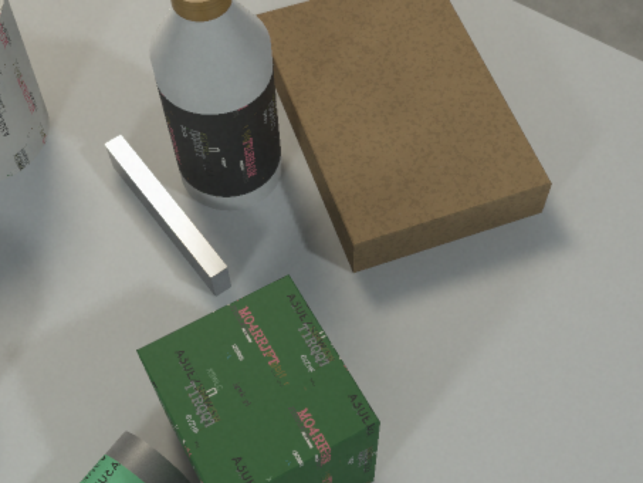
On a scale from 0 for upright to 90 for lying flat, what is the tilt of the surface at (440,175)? 90 deg.
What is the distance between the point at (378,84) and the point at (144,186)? 15.4 cm.
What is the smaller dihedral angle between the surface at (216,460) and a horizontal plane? 0 deg.
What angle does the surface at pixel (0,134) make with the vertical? 3 deg.
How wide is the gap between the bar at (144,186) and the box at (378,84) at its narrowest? 6.9 cm.
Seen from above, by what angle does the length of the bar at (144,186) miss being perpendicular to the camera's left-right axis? 35 deg.
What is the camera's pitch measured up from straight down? 30 deg.
